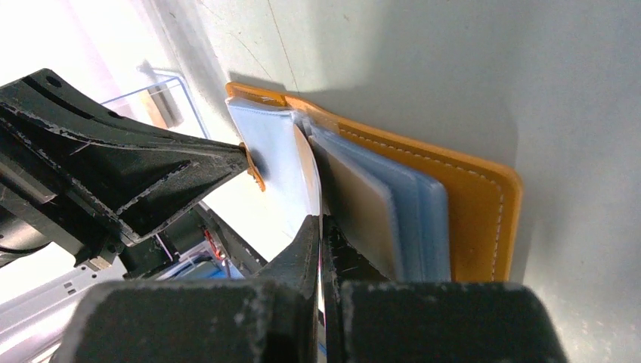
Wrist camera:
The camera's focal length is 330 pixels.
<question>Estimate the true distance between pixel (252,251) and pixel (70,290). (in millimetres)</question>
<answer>around 256 millimetres</answer>
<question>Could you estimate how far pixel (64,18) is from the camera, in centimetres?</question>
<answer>around 60.6 centimetres</answer>
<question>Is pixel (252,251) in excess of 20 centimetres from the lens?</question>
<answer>yes</answer>
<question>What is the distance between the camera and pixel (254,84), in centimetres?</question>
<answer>around 16.1 centimetres</answer>
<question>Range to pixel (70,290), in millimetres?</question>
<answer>around 426 millimetres</answer>
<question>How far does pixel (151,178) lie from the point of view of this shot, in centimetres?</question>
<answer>around 19.1 centimetres</answer>
